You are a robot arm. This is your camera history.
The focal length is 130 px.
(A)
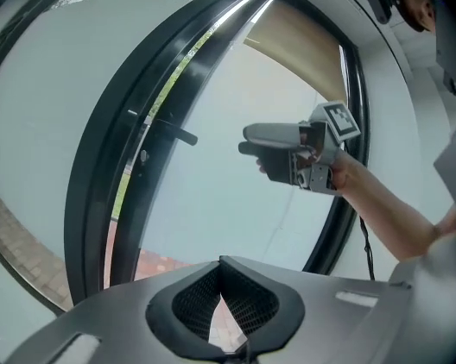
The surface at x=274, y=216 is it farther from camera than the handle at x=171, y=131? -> yep
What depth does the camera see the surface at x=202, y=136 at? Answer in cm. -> about 33.4 centimeters
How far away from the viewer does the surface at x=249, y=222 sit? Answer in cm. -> about 37.8 centimeters
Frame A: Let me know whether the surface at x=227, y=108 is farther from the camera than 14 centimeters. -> yep
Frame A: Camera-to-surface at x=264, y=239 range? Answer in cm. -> about 39.5 centimeters
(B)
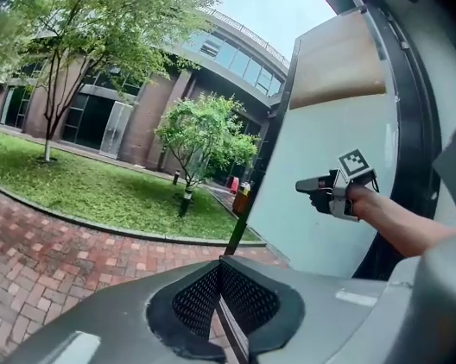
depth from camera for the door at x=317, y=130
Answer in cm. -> about 54.8 centimeters
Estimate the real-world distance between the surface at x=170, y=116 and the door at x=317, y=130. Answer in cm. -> about 287.9 centimeters
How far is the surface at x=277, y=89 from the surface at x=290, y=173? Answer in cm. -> about 875.6 centimeters
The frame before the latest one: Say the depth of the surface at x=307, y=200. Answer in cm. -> about 43.4 centimeters
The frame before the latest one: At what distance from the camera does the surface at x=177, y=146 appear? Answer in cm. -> about 31.5 centimeters
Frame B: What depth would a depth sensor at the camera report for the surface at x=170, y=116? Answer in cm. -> about 255.6 centimeters
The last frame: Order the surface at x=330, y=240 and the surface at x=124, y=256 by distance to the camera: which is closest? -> the surface at x=330, y=240
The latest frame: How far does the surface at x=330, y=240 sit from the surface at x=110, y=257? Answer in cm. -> about 157.8 centimeters
